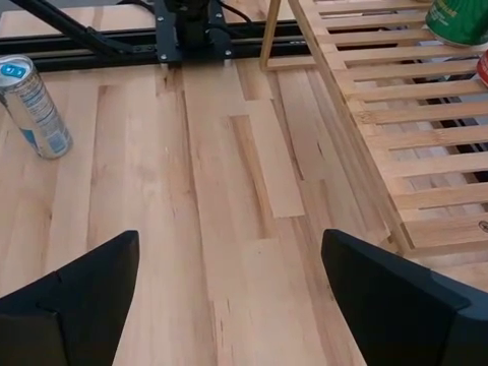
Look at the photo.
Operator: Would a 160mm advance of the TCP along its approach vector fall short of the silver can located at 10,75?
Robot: Yes
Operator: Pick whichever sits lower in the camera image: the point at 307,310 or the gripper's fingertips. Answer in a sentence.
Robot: In the camera image, the point at 307,310 appears lower than the gripper's fingertips.
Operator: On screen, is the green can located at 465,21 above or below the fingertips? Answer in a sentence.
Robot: In the shot, the green can located at 465,21 is above the fingertips.
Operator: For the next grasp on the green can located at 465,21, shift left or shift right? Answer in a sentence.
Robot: In this image, the green can located at 465,21 sits on the gripper's right.
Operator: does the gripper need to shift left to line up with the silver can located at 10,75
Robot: Yes
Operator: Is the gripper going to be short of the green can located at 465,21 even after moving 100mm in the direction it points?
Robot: Yes
